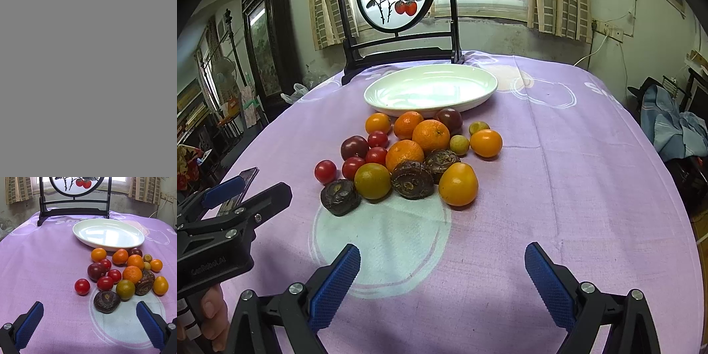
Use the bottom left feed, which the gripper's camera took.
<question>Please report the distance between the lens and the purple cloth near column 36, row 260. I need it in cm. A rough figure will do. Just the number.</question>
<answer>29</answer>
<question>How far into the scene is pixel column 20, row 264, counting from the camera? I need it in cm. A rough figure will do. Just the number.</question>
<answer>28</answer>
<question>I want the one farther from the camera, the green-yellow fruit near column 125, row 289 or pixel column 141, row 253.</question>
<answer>pixel column 141, row 253</answer>
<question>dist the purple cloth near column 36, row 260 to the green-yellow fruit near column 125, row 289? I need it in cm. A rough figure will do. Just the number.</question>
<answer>24</answer>
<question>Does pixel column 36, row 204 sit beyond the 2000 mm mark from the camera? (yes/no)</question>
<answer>No</answer>
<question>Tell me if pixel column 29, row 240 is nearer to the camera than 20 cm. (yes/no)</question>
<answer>No</answer>
